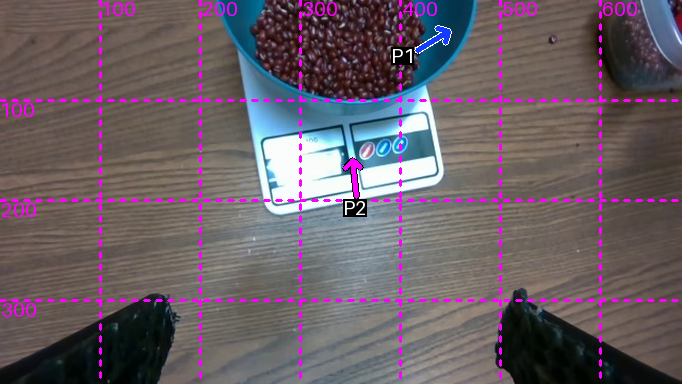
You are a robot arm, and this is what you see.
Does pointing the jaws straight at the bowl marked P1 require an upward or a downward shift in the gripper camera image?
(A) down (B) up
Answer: (B)
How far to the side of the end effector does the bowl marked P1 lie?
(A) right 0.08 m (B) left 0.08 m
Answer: (A)
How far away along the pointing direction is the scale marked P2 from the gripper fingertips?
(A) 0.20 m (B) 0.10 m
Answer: (A)
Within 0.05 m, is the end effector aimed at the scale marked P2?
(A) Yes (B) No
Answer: (A)
